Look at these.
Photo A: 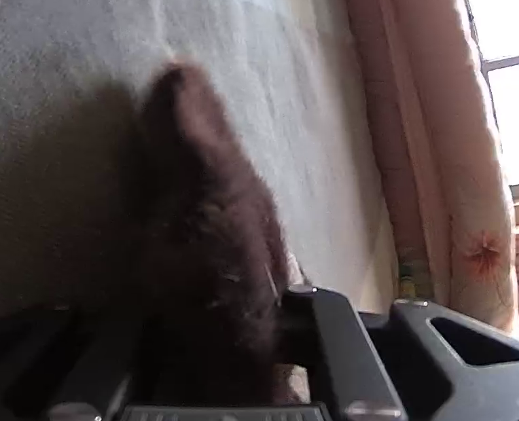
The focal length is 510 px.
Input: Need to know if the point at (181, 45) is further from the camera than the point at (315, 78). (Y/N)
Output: N
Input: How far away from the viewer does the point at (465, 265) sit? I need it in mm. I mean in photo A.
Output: 743
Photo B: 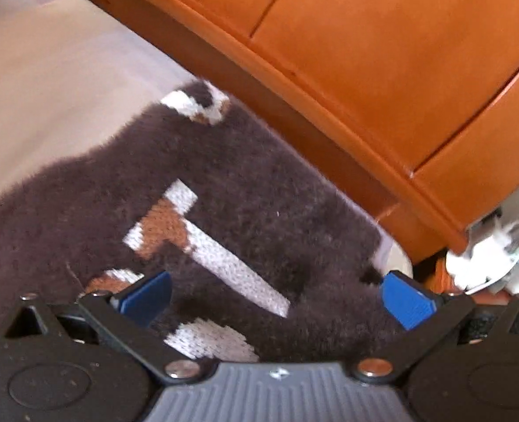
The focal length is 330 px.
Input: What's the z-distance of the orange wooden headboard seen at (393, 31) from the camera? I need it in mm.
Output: 273
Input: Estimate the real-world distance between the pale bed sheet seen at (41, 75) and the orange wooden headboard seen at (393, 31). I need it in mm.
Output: 373
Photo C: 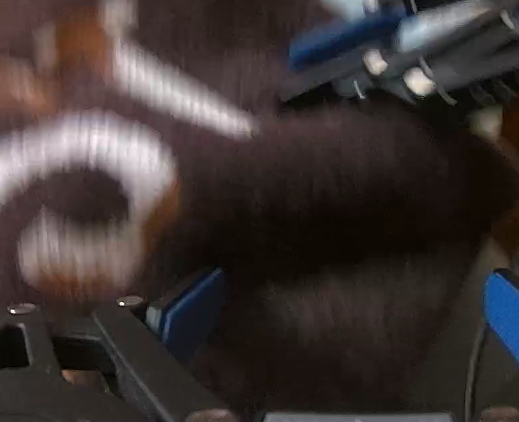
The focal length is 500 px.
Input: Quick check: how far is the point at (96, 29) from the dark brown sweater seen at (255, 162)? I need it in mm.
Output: 103
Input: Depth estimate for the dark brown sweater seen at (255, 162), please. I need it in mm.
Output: 187
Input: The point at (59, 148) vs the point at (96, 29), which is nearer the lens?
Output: point at (59, 148)
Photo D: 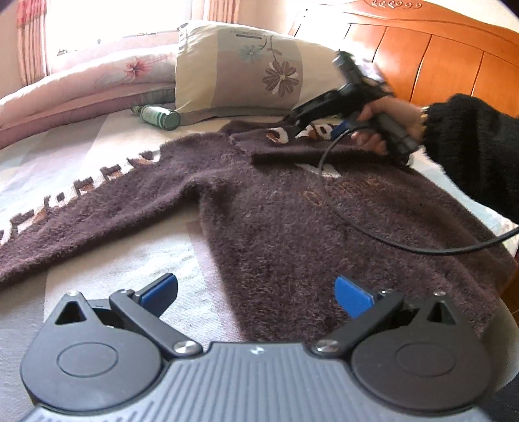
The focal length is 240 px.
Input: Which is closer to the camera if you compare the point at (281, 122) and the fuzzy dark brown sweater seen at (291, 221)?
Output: fuzzy dark brown sweater seen at (291, 221)
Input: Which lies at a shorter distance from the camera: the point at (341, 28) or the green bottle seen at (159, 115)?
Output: green bottle seen at (159, 115)
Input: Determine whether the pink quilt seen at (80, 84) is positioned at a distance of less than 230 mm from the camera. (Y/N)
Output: N
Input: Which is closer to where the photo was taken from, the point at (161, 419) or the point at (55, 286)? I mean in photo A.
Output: point at (161, 419)
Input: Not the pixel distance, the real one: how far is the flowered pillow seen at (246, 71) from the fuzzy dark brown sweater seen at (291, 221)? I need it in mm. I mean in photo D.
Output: 467
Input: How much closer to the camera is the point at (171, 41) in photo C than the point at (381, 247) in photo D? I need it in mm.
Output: 33
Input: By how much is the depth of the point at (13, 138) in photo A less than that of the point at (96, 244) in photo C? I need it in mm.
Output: 56
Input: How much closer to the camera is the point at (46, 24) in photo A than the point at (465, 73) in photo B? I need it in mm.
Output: 145
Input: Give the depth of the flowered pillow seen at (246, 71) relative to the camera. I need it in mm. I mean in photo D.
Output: 536
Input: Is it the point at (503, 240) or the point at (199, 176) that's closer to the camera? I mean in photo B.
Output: point at (199, 176)
